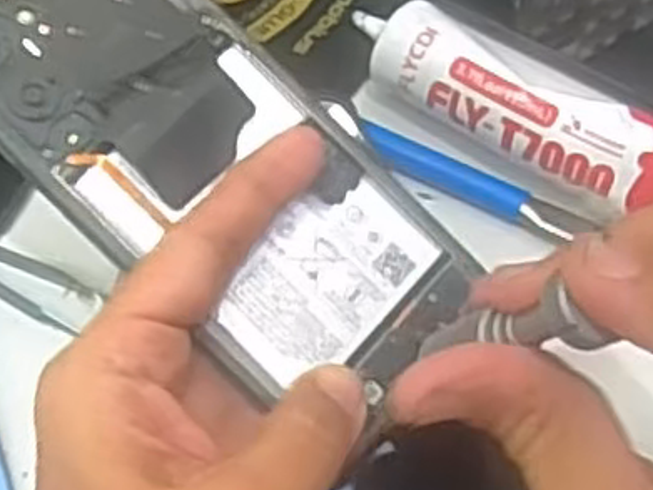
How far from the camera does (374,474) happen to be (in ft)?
1.19

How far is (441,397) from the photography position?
0.24 metres

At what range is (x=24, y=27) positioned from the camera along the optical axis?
1.035 feet

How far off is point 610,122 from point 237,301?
0.496ft

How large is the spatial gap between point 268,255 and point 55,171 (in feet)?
0.21

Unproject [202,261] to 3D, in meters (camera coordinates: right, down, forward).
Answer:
(-0.032, 0.004, 0.294)

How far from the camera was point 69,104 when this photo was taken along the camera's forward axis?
0.31 m

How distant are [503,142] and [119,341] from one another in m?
0.18

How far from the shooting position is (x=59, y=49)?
0.32 meters

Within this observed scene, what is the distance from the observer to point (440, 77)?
0.41 meters

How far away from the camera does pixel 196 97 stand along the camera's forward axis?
321 millimetres

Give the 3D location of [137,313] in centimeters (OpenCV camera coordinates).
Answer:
(-4.7, 1.7, 28.2)

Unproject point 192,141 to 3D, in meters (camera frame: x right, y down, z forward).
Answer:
(-0.038, -0.030, 0.318)

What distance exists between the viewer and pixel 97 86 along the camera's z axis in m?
0.32

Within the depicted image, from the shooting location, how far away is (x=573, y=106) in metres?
0.39
